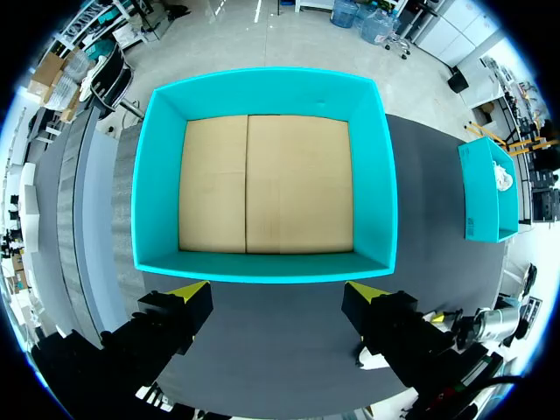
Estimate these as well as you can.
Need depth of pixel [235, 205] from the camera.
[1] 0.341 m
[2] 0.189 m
[1]

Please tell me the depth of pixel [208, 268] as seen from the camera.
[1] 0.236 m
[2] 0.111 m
[1]

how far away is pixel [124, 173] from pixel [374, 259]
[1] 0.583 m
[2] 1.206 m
[1]

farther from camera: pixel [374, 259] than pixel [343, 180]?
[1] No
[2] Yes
[1]

